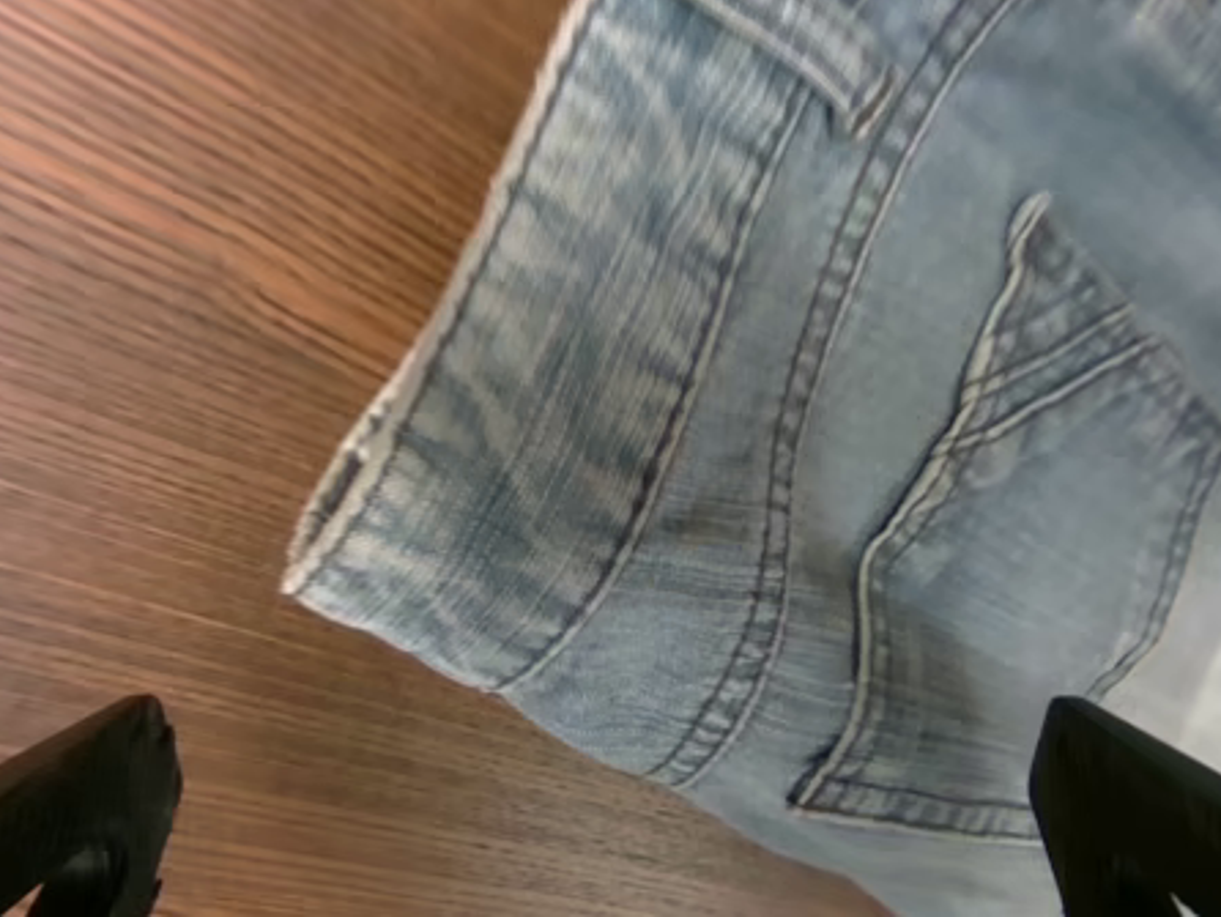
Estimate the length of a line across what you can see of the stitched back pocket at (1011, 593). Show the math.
Real span ≈ 12.1 cm
Opposite edges: (908, 824), (1135, 320)
Span in the image = sqrt((1135 - 908)^2 + (824 - 320)^2) = 553 px
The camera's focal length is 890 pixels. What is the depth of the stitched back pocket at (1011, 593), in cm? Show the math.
Distance from the camera = focal length * real span / span in the image = 890 * 12.1 / 553 = 19.5 cm
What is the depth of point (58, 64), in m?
0.14
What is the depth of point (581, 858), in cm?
21.7
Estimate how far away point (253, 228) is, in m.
0.15
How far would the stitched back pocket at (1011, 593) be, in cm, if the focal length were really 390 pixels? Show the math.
Distance from the camera = focal length * real span / span in the image = 390 * 12.1 / 553 = 8.5 cm
